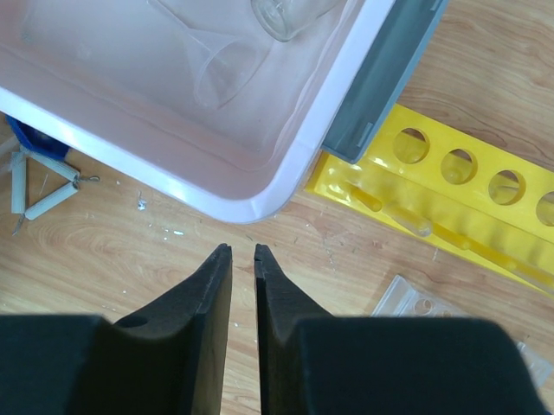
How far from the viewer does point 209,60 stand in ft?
1.013

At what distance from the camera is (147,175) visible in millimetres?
178

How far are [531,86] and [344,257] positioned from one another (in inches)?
8.08

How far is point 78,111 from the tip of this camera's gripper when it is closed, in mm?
126

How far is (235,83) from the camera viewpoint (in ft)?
1.022

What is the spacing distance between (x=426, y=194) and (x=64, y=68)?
325 mm

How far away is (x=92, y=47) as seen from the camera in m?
0.309

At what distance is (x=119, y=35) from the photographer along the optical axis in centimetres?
30.7

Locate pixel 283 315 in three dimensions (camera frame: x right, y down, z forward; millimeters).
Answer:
(1, 23, 79)

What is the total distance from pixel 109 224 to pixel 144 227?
33 mm

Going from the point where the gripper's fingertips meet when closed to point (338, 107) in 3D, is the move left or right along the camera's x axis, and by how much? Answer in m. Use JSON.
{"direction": "right", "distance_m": 0.042}

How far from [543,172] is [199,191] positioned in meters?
0.204

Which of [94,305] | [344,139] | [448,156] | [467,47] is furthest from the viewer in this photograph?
[94,305]

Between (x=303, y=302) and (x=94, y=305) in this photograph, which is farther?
(x=94, y=305)

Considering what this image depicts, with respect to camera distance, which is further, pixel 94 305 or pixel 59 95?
pixel 94 305

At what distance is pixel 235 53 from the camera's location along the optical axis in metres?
0.307

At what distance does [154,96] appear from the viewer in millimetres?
314

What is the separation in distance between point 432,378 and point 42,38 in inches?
15.18

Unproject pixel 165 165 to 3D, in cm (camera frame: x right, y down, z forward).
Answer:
(-5.5, -2.1, 18.0)

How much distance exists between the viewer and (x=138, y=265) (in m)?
0.338

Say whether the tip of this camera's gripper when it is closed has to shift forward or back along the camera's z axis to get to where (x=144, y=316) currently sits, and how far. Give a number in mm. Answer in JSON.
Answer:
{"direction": "back", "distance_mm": 72}

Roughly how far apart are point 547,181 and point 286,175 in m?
0.166

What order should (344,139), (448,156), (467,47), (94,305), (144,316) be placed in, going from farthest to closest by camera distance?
(94,305), (467,47), (448,156), (344,139), (144,316)

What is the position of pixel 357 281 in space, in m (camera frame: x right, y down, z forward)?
(0.072, 0.066, 0.337)

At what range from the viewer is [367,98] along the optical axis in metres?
0.191

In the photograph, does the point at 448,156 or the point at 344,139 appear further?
the point at 448,156

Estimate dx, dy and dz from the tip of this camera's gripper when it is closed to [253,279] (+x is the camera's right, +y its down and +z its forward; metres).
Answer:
(-0.008, 0.047, 0.190)
